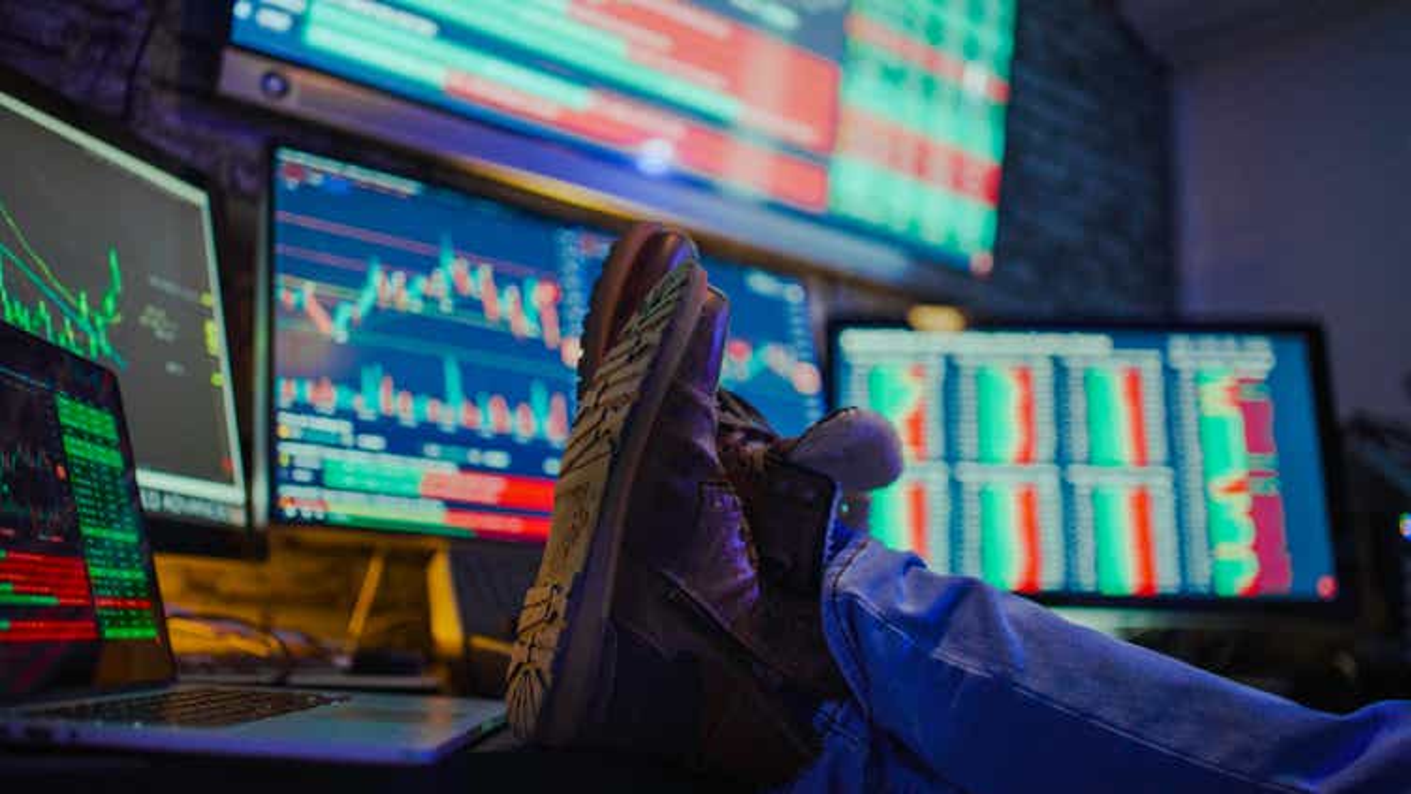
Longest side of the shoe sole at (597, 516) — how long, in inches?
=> Around 11.4in.
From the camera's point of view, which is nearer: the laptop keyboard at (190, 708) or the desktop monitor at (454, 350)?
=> The laptop keyboard.
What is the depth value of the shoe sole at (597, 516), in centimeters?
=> Around 96.0cm.
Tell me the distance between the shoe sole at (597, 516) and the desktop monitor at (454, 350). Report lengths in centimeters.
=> Around 58.8cm.
